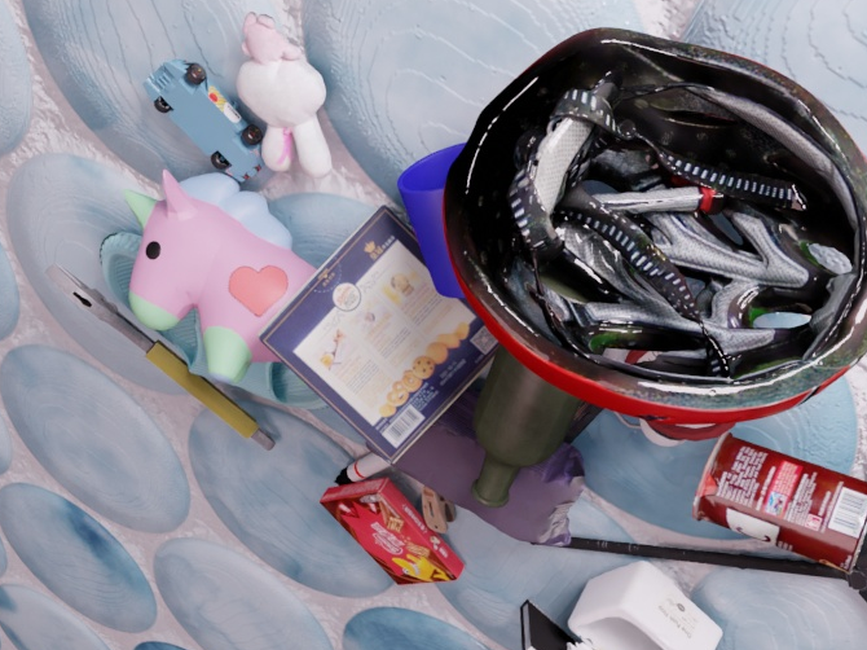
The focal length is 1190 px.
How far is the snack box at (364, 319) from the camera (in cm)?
92.6
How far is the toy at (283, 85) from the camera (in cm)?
88.6
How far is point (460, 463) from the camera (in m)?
0.969
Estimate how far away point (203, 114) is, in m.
0.927
